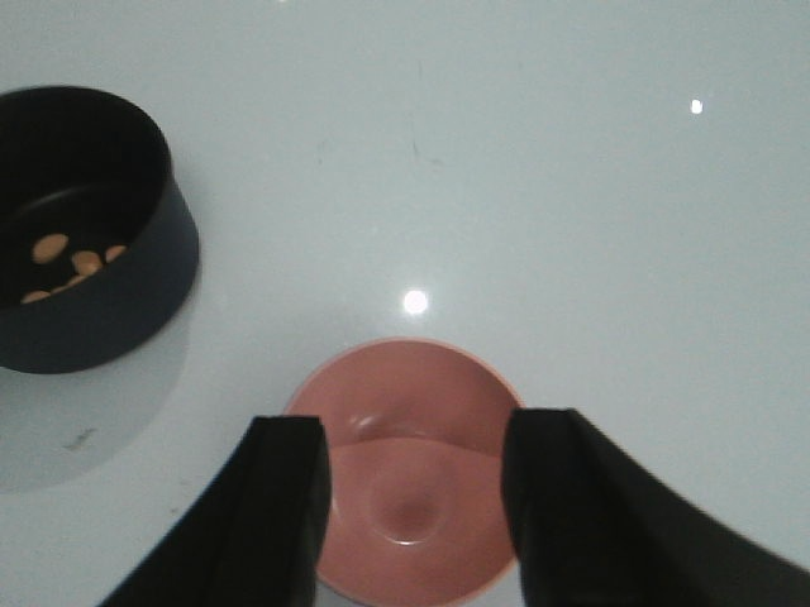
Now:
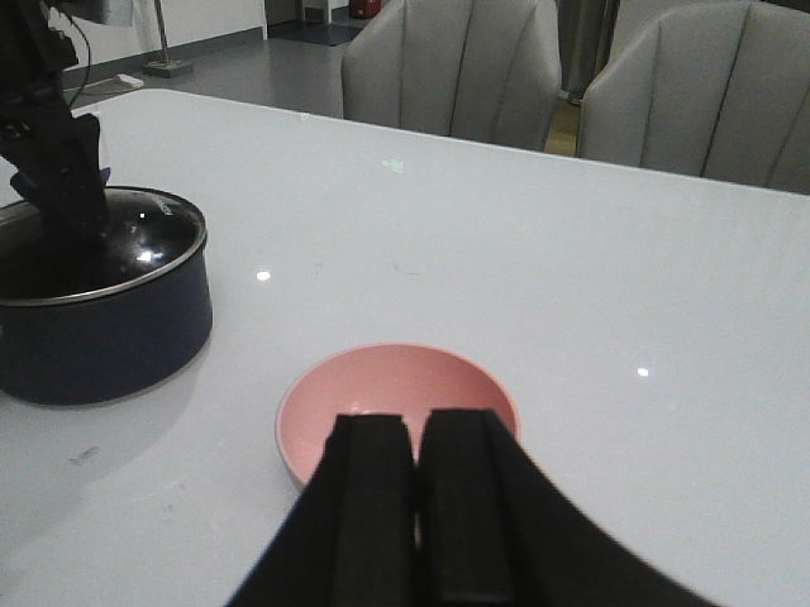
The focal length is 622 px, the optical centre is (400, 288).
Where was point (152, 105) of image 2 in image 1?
out of view
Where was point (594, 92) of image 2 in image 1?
out of view
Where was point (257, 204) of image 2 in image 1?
[243, 36]
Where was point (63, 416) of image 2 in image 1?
[49, 387]
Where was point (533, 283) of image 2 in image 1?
[581, 176]
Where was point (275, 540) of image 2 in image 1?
on the gripper
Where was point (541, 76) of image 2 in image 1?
out of view
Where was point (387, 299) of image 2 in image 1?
[403, 205]
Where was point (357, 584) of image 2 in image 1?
on the gripper
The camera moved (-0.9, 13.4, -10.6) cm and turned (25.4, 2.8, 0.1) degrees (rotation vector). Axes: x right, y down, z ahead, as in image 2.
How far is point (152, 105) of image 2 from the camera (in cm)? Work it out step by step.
In image 1: out of view, so can't triangulate
Depth ≈ 102.2 cm
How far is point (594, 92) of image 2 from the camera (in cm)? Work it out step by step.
In image 1: out of view, so can't triangulate
Depth ≈ 114.8 cm
